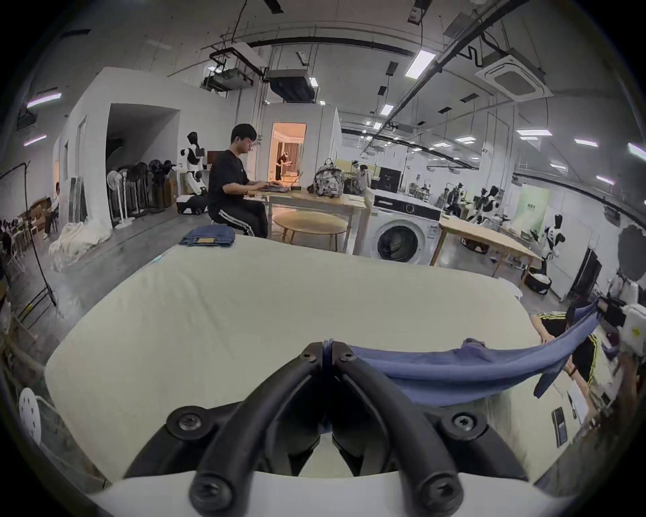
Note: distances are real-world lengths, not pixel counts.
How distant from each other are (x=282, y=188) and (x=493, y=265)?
166.64 inches

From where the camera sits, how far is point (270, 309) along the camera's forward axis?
0.552 meters

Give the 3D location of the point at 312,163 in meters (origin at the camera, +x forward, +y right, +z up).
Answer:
(5.743, -0.347, 3.105)

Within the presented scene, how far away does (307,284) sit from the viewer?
70.1 centimetres

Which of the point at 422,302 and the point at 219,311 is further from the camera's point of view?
the point at 422,302

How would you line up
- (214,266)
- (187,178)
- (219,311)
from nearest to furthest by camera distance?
1. (219,311)
2. (214,266)
3. (187,178)

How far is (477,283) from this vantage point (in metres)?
0.895

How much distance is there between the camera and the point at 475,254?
11.236 ft

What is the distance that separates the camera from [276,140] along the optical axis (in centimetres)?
565.1

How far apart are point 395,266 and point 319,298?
1.675ft

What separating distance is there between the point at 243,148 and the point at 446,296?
179.2cm

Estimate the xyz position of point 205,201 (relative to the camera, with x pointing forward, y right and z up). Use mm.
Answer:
(2946, -2128, 1031)

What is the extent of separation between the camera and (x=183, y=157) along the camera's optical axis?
247.1cm

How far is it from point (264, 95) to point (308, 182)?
11.188 ft

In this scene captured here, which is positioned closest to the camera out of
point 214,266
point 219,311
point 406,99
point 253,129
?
point 219,311

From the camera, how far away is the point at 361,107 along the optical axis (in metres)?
6.447

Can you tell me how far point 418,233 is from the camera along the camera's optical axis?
143.4cm

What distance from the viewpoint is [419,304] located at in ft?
2.236

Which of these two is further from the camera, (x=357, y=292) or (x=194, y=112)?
(x=194, y=112)

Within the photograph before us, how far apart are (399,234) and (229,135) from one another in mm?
6041

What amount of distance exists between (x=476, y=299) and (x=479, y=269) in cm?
285.9

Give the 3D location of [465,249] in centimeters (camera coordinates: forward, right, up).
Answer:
(362.7, 324.8, 21.4)

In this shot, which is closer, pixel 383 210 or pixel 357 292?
pixel 357 292
